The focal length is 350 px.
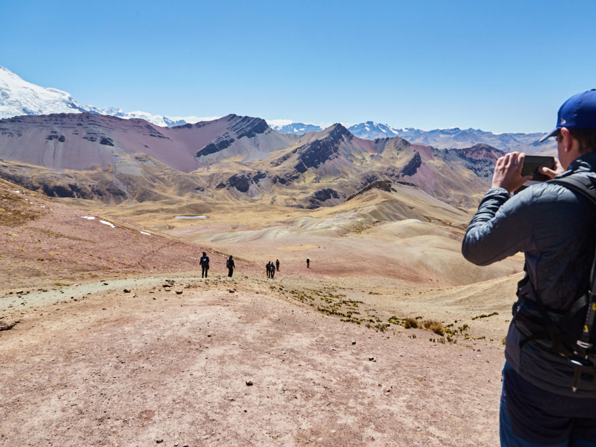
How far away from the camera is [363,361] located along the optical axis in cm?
1092

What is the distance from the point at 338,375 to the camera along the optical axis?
32.0 feet

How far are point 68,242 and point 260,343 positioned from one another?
92.7 ft

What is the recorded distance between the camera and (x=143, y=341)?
11.3m

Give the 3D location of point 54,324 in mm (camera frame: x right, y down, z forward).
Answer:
(-8844, 3662, 12961)

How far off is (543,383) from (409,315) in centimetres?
1974

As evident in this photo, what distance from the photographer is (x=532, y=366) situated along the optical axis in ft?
9.94

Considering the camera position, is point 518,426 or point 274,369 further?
point 274,369

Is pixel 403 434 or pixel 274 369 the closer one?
pixel 403 434

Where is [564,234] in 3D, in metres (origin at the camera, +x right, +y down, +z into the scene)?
(2.11, 0.09, 2.74)

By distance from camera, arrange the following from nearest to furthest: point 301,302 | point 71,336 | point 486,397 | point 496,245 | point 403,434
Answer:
point 496,245
point 403,434
point 486,397
point 71,336
point 301,302

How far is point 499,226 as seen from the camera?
310cm

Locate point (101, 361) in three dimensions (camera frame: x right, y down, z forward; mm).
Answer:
(-5424, 3830, 9862)

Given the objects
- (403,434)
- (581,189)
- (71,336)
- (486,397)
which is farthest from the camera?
(71,336)

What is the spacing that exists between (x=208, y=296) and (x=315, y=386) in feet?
33.8

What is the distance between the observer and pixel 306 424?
7.49 metres

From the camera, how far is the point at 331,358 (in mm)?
10907

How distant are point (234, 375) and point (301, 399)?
2042 millimetres

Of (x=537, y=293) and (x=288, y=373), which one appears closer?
(x=537, y=293)

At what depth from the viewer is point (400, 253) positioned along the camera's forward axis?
192 ft

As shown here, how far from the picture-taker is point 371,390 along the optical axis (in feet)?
29.7

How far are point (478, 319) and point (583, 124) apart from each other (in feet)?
62.2

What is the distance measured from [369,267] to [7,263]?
1523 inches
